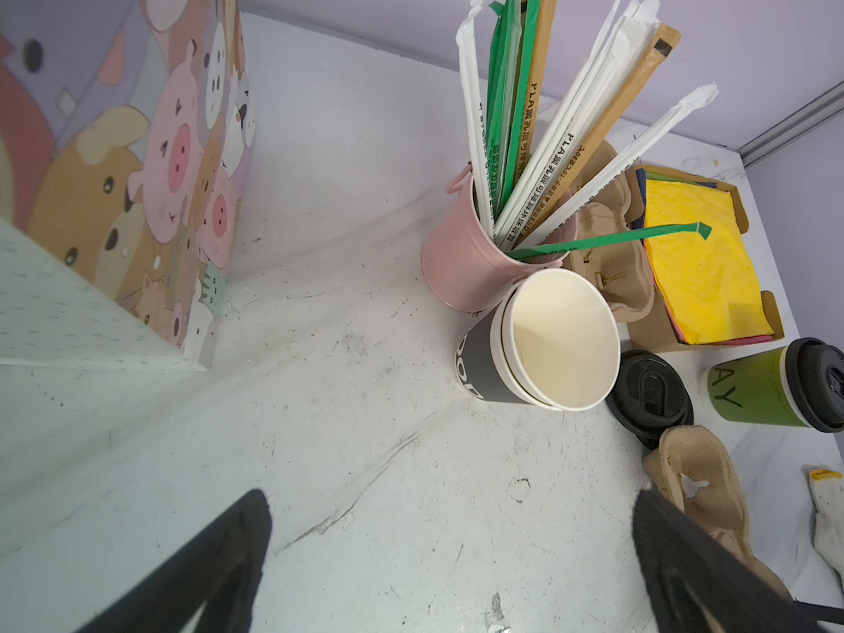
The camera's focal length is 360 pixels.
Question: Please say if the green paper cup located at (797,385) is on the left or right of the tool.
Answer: right

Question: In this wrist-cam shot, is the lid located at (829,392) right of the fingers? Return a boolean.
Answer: true

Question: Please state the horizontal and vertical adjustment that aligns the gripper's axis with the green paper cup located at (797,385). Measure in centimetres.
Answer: right 33.4 centimetres / down 13.8 centimetres

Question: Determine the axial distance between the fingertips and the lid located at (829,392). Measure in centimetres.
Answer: 21.3 centimetres

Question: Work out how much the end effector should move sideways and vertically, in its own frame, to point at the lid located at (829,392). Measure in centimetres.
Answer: right 35.9 centimetres / down 13.9 centimetres

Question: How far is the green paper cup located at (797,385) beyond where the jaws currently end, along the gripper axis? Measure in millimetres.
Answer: 221 millimetres

